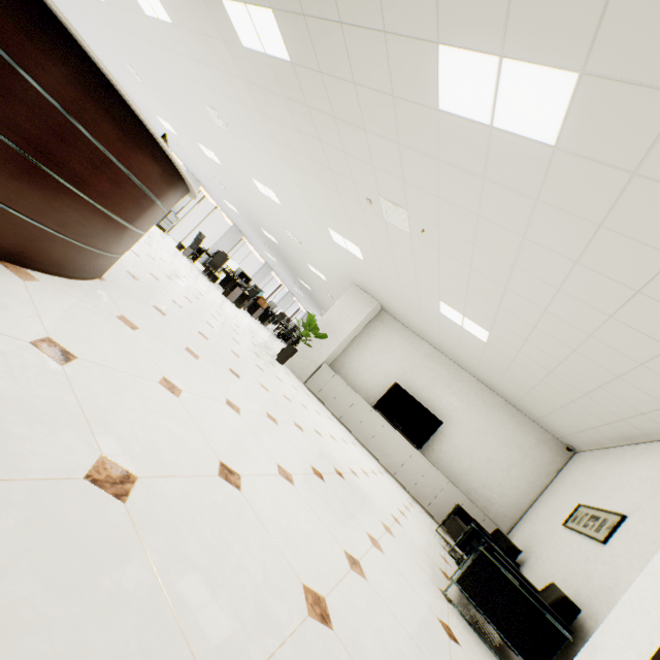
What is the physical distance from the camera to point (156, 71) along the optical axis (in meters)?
7.62

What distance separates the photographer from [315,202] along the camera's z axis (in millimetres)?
6641

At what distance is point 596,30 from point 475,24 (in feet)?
2.30

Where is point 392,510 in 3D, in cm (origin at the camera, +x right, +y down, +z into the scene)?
(83, 240, 438)

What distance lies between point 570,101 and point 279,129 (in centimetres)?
432

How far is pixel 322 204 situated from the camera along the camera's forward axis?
6438mm

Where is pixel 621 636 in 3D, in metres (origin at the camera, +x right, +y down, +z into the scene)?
(2.20, 2.31, 2.49)

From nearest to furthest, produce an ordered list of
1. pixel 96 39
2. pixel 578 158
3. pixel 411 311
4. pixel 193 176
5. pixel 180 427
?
pixel 180 427, pixel 578 158, pixel 411 311, pixel 96 39, pixel 193 176

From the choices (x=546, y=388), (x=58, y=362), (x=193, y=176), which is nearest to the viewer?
(x=58, y=362)

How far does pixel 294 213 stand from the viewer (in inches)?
329

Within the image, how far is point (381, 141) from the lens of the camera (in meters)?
3.64

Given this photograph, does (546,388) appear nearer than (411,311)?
Yes

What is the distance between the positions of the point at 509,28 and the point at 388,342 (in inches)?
287

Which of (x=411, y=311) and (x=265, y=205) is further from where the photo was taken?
(x=265, y=205)

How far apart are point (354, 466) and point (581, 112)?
178 inches

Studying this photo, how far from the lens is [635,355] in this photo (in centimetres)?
331

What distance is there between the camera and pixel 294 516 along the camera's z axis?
6.71 ft

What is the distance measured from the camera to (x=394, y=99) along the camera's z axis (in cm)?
303

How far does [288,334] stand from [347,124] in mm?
13711

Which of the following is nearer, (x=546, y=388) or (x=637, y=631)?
(x=637, y=631)

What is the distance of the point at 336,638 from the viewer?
1410mm

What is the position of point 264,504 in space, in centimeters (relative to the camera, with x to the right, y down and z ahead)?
(-37, 99, 187)

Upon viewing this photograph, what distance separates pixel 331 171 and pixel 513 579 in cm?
535
